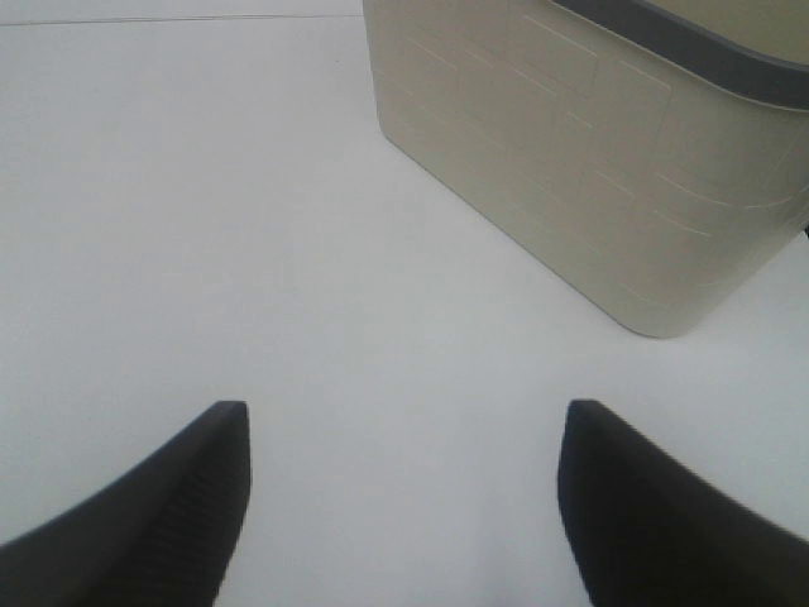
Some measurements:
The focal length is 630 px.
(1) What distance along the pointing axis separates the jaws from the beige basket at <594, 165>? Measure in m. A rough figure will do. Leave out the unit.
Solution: 0.25
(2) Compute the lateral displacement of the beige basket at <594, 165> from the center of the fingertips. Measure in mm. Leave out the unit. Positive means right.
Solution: 112
